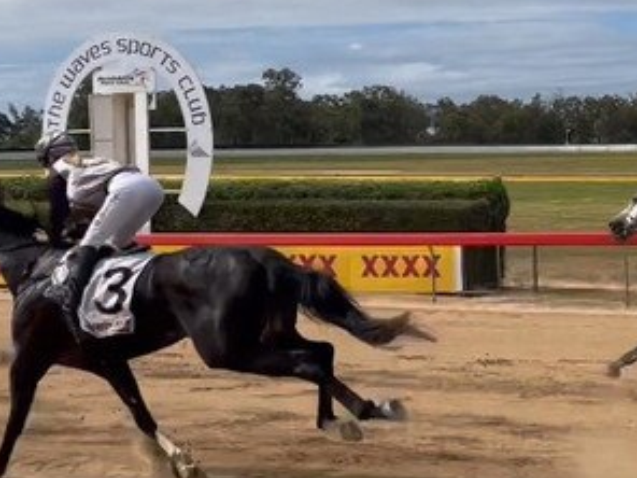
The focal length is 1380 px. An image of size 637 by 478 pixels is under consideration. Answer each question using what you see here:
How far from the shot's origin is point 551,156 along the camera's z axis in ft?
242

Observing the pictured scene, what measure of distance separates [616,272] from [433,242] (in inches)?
180

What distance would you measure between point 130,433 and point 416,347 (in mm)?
4568

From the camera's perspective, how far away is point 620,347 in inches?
486

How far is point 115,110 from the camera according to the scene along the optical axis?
58.1ft

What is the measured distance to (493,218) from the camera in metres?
19.0

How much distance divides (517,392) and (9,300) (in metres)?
9.20

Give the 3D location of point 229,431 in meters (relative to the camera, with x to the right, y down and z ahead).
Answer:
(-0.57, 1.24, 8.88)

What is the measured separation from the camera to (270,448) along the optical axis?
326 inches

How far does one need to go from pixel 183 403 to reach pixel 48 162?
2587 millimetres

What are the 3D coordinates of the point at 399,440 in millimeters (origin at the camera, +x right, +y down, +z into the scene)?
(493, 1228, 8416)

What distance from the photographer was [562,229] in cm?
2673

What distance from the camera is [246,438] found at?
28.3ft

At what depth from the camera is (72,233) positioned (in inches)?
316

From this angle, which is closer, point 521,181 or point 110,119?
point 110,119

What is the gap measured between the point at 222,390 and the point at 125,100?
7983 millimetres

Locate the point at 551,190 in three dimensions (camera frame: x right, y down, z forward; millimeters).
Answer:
(7277, -1508, 42679)

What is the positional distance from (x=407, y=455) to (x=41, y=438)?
2.35 meters

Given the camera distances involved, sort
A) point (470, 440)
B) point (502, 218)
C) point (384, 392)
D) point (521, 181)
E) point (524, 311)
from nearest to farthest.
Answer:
point (470, 440) → point (384, 392) → point (524, 311) → point (502, 218) → point (521, 181)

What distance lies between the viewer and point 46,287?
7.49 m

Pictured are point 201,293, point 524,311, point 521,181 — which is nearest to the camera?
point 201,293

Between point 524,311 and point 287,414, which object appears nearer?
point 287,414

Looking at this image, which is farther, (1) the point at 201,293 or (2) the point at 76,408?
(2) the point at 76,408
